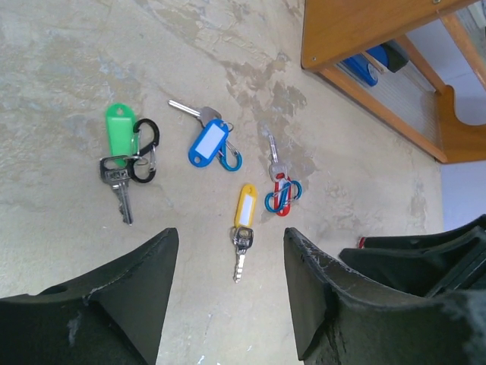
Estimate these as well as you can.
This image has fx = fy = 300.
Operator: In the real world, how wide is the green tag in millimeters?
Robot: about 18 millimetres
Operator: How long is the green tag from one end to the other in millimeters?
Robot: about 40 millimetres
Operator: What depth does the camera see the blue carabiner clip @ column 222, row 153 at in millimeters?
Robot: about 278 millimetres
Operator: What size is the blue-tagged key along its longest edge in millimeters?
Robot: about 47 millimetres
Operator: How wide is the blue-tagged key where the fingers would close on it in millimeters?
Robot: about 22 millimetres
